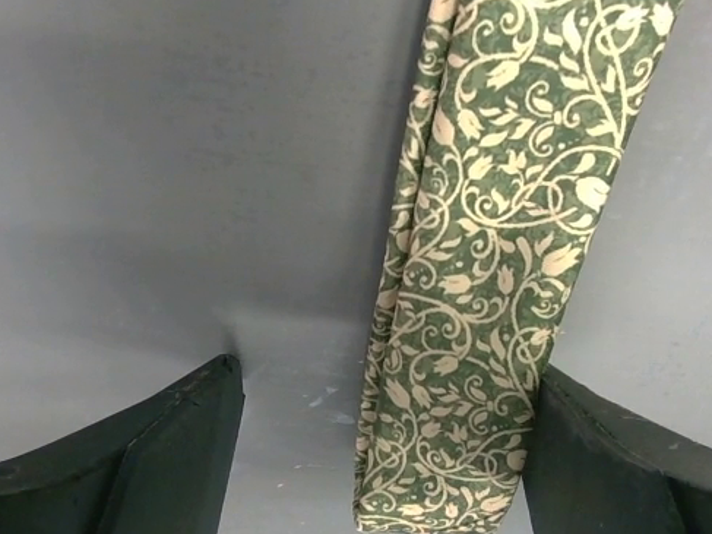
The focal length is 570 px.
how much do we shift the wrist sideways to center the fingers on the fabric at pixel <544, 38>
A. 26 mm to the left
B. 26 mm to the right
B
